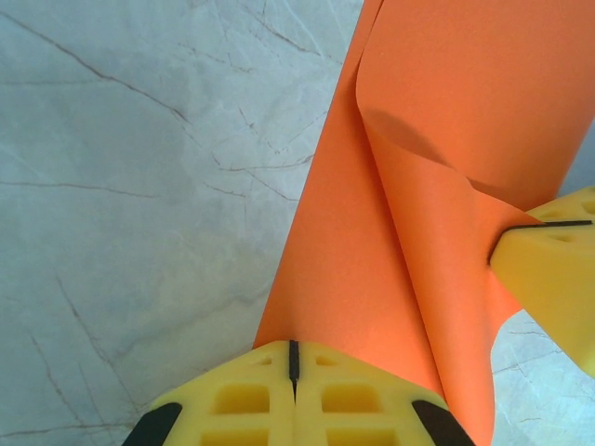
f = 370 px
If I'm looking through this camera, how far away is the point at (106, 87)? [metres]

Around 0.062 metres.

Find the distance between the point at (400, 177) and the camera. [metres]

Somewhere near 0.087 metres.

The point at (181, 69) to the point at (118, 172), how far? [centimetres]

2.2 centimetres

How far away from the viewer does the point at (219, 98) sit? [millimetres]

Approximately 71 millimetres.

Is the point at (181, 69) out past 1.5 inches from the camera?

Yes

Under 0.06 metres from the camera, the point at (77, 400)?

No

